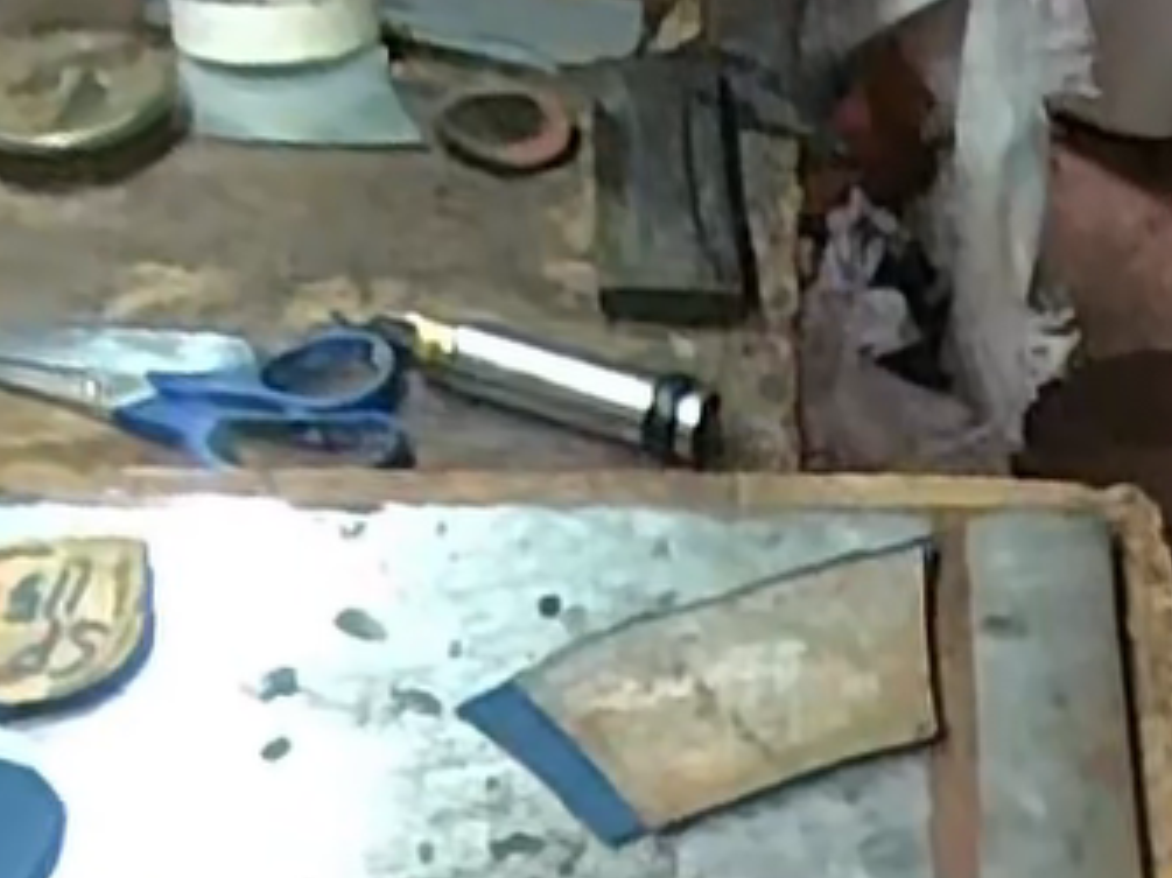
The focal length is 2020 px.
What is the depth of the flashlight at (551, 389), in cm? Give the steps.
Opposite edges: (406, 349), (718, 426)
Physical size ≈ 10.7 cm
Size in the image = sqrt((718 - 406)^2 + (426 - 349)^2) = 321 px
Depth = focal length * physical size / size in the image = 2020 * 10.7 / 321 = 67.3 cm
